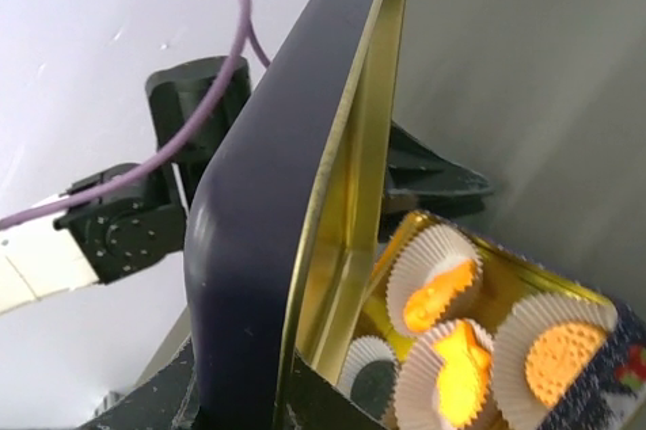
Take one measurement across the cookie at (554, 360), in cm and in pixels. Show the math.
Actual span ≈ 4.5 cm
Edge pixels: (531, 391), (584, 322)
Span in pixels = √((584 - 531)² + (391 - 322)²) = 87 px
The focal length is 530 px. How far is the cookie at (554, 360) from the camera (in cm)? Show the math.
Distance from the camera = focal length · actual span / span in pixels = 530 · 4.5 / 87 = 27.4 cm
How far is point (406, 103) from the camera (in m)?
0.524
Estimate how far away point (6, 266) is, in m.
0.358
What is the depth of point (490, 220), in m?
0.380
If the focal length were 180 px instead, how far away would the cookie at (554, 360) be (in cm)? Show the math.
Distance from the camera = focal length · actual span / span in pixels = 180 · 4.5 / 87 = 9.3 cm
